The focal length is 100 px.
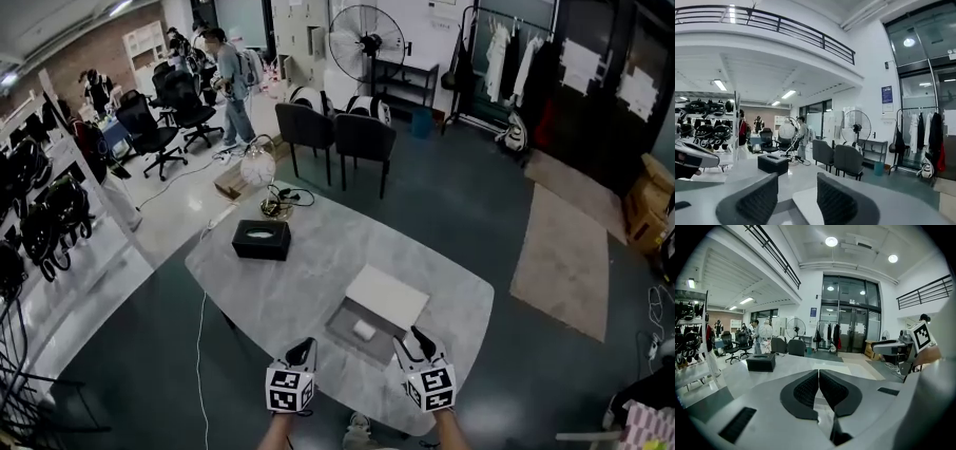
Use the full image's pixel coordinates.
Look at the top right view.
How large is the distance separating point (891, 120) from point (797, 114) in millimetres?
3926

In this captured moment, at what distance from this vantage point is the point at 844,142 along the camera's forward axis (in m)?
1.559

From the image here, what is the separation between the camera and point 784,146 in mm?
3590

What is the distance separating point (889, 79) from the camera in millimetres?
2568

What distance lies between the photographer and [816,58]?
2.233 meters

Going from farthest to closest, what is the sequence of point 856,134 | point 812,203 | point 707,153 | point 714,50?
point 856,134
point 714,50
point 812,203
point 707,153

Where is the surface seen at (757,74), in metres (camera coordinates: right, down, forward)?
(-1.735, -1.200, 2.816)

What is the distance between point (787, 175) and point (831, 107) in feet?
13.932

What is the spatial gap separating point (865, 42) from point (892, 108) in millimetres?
2299

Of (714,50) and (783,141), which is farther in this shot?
(783,141)

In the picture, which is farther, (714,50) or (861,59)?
(861,59)

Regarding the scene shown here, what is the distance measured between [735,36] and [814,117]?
15.384 feet

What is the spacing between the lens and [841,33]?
340.0 cm

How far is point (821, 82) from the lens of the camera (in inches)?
147.50

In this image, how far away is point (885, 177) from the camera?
6.024ft

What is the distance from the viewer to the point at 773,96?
4.595 metres

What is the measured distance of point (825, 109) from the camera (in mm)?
5005

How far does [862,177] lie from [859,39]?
416.6 cm

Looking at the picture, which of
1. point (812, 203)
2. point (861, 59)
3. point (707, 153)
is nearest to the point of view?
point (707, 153)

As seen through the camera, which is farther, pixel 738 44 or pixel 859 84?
pixel 859 84

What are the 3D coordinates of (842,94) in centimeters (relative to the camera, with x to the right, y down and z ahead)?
(99.2, -64.8, 384.1)

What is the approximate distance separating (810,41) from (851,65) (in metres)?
1.264

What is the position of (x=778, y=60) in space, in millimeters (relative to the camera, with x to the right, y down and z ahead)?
(-685, -1041, 1866)
